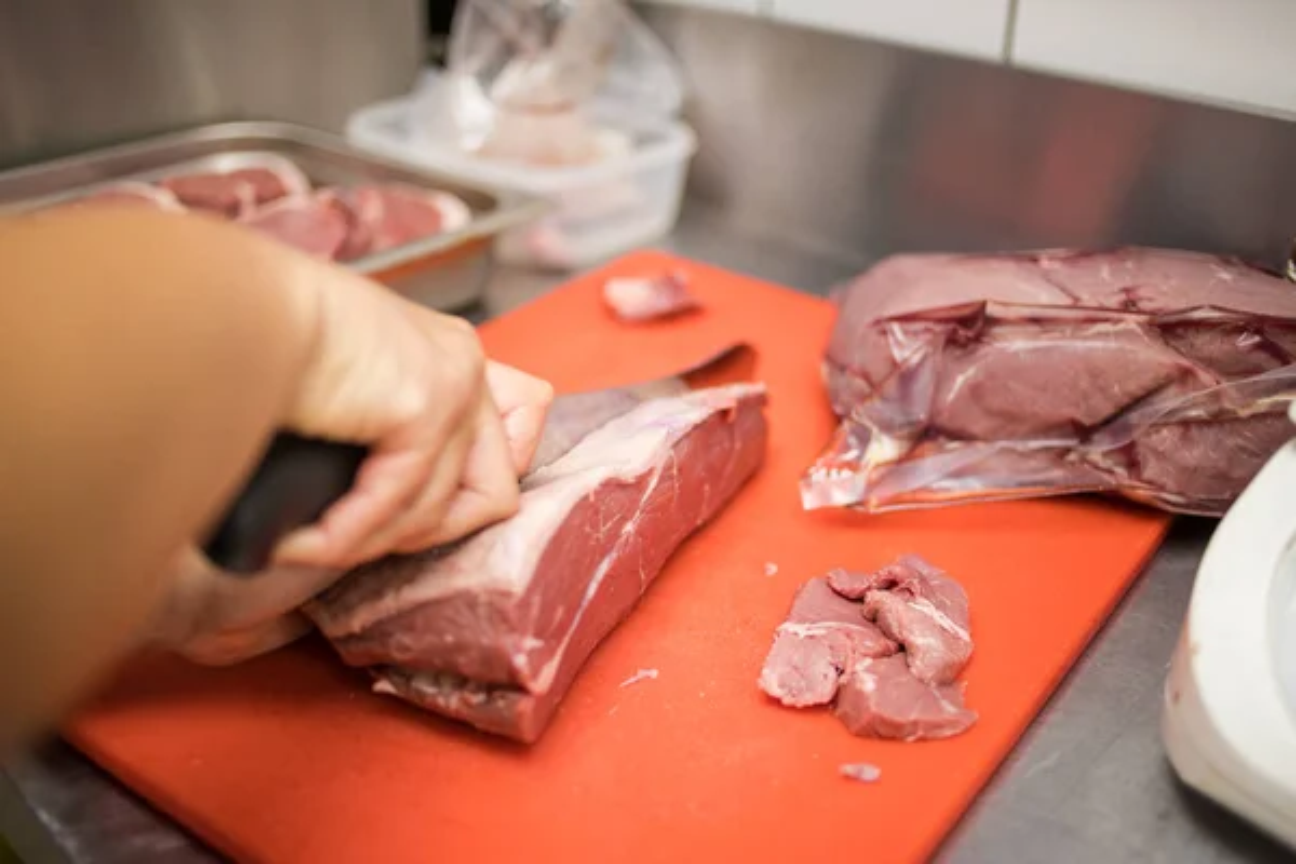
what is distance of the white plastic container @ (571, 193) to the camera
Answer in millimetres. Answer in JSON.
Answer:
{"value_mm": 1286}
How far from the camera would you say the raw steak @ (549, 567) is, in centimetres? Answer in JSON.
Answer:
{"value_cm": 82.6}
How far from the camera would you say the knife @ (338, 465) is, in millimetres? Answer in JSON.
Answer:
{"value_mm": 721}
